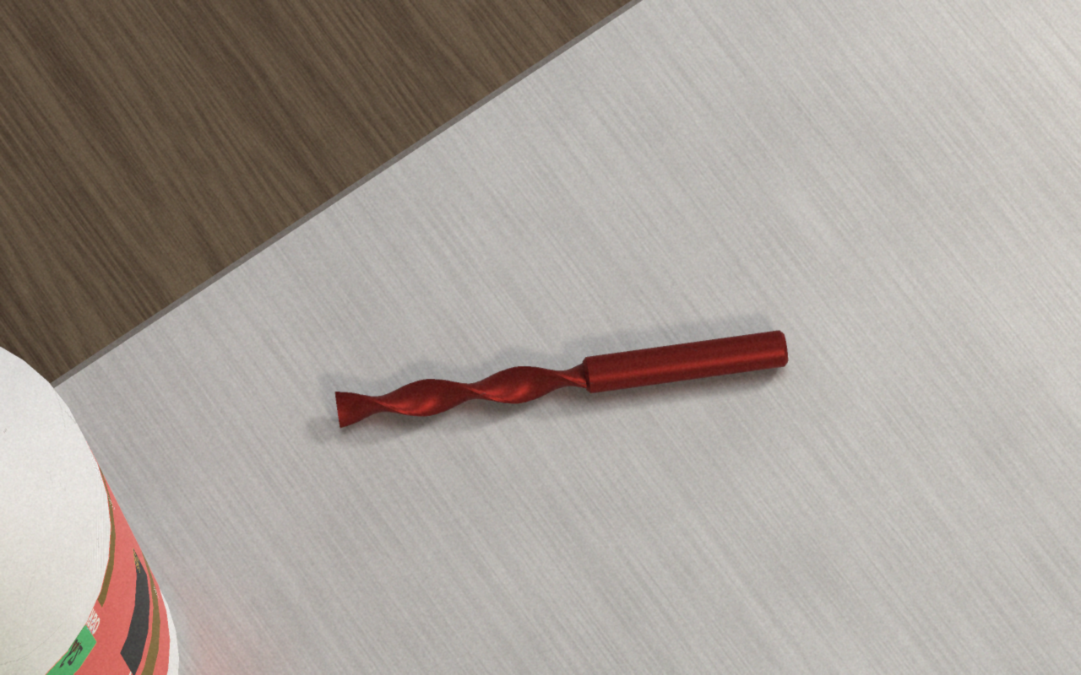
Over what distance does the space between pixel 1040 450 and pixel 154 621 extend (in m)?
0.17

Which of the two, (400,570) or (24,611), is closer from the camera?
(24,611)

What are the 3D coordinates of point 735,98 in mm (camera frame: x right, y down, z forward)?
(39, -48, 659)

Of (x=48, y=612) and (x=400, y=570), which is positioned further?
(x=400, y=570)

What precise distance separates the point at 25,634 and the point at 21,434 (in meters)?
0.03

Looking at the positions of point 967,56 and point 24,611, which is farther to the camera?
point 967,56

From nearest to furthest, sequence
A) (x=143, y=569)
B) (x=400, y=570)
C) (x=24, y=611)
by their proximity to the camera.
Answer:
(x=24, y=611) < (x=143, y=569) < (x=400, y=570)

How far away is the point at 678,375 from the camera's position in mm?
635

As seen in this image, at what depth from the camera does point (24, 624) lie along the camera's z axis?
509mm

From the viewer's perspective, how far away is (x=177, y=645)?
2.051 ft

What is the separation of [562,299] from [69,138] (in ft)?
2.58

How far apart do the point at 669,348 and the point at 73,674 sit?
5.85 inches

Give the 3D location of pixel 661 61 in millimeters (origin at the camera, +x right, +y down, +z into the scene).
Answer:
(24, -55, 661)

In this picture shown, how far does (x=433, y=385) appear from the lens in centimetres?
63.4

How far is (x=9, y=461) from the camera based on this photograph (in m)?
0.50

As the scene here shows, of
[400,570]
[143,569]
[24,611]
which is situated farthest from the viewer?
[400,570]

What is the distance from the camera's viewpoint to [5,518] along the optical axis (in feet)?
1.64

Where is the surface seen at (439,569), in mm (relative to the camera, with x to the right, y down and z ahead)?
(-19, 44, 629)

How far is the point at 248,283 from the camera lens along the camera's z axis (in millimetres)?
648

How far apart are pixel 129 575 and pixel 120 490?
80mm

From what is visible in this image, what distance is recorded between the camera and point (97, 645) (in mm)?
543

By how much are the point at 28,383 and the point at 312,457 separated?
12.3 cm

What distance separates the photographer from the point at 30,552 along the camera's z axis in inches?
19.89
